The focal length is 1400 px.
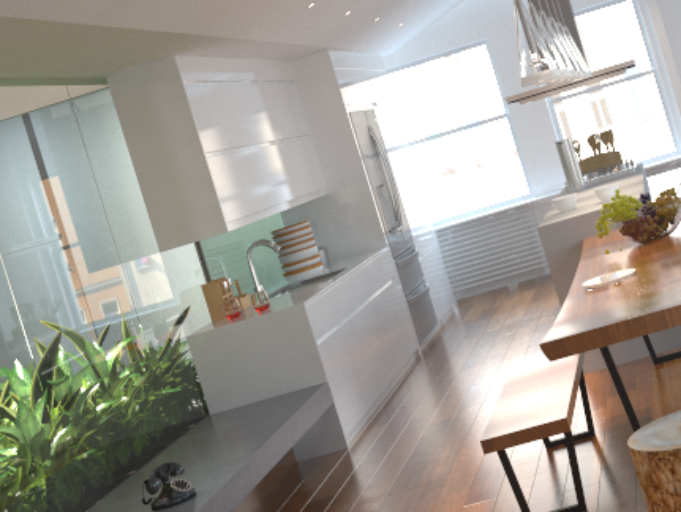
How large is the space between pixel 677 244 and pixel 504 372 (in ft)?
8.19

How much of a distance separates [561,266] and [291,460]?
1.76 m

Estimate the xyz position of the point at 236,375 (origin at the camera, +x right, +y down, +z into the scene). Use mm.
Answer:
(-548, 633, 7669)

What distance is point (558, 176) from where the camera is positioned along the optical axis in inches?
481

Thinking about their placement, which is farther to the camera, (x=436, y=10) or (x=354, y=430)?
(x=436, y=10)

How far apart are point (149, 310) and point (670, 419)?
3.64 metres

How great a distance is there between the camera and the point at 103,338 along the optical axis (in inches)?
265

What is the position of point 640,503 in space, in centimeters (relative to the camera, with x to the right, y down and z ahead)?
(106, 88, 495)

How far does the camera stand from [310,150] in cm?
978

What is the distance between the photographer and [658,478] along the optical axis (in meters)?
4.04

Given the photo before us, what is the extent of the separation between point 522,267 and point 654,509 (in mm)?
8340

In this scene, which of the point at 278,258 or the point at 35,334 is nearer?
the point at 35,334

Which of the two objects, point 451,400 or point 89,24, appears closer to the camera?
point 89,24

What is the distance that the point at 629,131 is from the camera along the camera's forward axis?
12142 mm

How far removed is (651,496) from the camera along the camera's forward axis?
4.10 m

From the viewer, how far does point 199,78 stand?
7.83 m

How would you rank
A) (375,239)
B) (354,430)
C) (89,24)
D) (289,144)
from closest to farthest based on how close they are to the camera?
1. (89,24)
2. (354,430)
3. (289,144)
4. (375,239)

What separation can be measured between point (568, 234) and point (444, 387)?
147cm

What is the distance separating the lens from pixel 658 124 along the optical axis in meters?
12.1

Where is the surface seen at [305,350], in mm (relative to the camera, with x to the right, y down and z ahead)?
(-178, 497, 7572)

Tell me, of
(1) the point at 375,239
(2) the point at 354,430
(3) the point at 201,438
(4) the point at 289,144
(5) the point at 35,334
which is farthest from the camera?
(1) the point at 375,239

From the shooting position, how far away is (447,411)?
7689 mm

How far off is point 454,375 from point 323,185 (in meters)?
1.84
